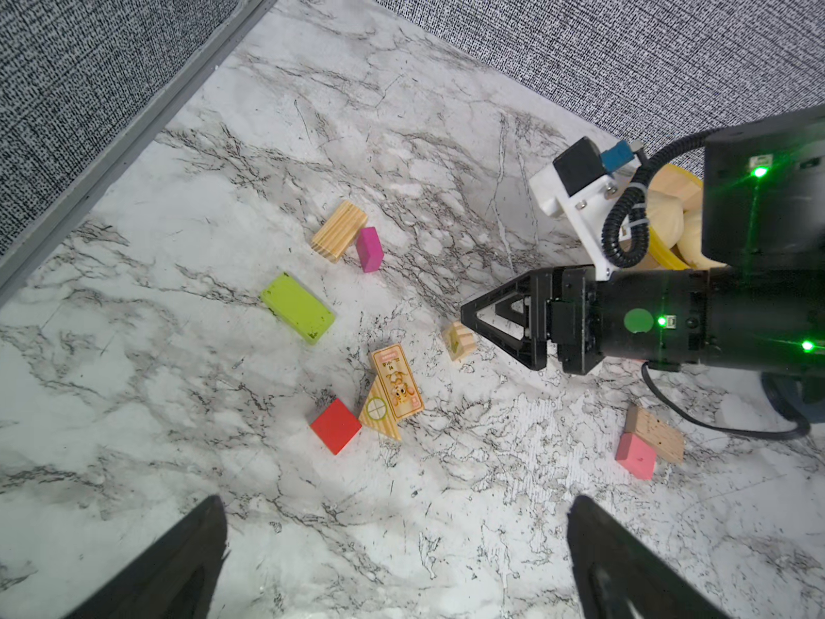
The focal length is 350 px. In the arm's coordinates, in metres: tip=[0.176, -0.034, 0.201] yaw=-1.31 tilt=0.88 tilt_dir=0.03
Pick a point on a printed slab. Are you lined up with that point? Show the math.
Printed slab: at (397, 382)
Where the gripper would land if lowered vertically: (321, 484)
Offset right in the picture ≈ 0.058 m
Offset up in the picture ≈ 0.075 m
Picture right, in the arm's axes = (cos(yaw), sin(yaw)) = (cos(-1.31), sin(-1.31)) = (0.258, -0.966)
Picture up, in the arm's axes = (-sin(yaw), cos(yaw)) = (0.966, 0.258)
Move = offset right × picture right + offset up × picture up = 0.058 × (0.258, -0.966) + 0.075 × (0.966, 0.258) = (0.087, -0.037) m
Target = tip + move = (0.176, -0.034) + (0.087, -0.037) = (0.263, -0.071) m
Distance to move = √(0.087² + (-0.037)²) = 0.095 m
Lined up (within 0.02 m)? 0.095 ≥ 0.02, so no
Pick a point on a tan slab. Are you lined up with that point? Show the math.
Tan slab: at (340, 231)
Where the gripper would land if lowered vertically: (321, 484)
Offset right in the picture ≈ 0.001 m
Offset up in the picture ≈ 0.213 m
Picture right, in the arm's axes = (cos(yaw), sin(yaw)) = (cos(-1.31), sin(-1.31)) = (0.258, -0.966)
Picture up, in the arm's axes = (-sin(yaw), cos(yaw)) = (0.966, 0.258)
Move = offset right × picture right + offset up × picture up = 0.001 × (0.258, -0.966) + 0.213 × (0.966, 0.258) = (0.206, 0.054) m
Target = tip + move = (0.176, -0.034) + (0.206, 0.054) = (0.382, 0.020) m
Distance to move = √(0.206² + 0.054²) = 0.213 m
Lined up (within 0.02 m)? 0.213 ≥ 0.02, so no
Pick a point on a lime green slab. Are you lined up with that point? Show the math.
Lime green slab: at (297, 308)
Where the gripper would land if lowered vertically: (321, 484)
Offset right in the picture ≈ -0.031 m
Offset up in the picture ≈ 0.131 m
Picture right, in the arm's axes = (cos(yaw), sin(yaw)) = (cos(-1.31), sin(-1.31)) = (0.258, -0.966)
Picture up, in the arm's axes = (-sin(yaw), cos(yaw)) = (0.966, 0.258)
Move = offset right × picture right + offset up × picture up = -0.031 × (0.258, -0.966) + 0.131 × (0.966, 0.258) = (0.119, 0.064) m
Target = tip + move = (0.176, -0.034) + (0.119, 0.064) = (0.295, 0.030) m
Distance to move = √(0.119² + 0.064²) = 0.135 m
Lined up (within 0.02 m)? 0.135 ≥ 0.02, so no
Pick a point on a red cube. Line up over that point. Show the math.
Red cube: at (335, 426)
Where the gripper would land if lowered vertically: (321, 484)
Offset right in the picture ≈ 0.007 m
Offset up in the picture ≈ 0.039 m
Picture right, in the arm's axes = (cos(yaw), sin(yaw)) = (cos(-1.31), sin(-1.31)) = (0.258, -0.966)
Picture up, in the arm's axes = (-sin(yaw), cos(yaw)) = (0.966, 0.258)
Move = offset right × picture right + offset up × picture up = 0.007 × (0.258, -0.966) + 0.039 × (0.966, 0.258) = (0.039, 0.003) m
Target = tip + move = (0.176, -0.034) + (0.039, 0.003) = (0.215, -0.031) m
Distance to move = √(0.039² + 0.003²) = 0.039 m
Lined up already (within 0.02 m)? 0.039 ≥ 0.02, so no
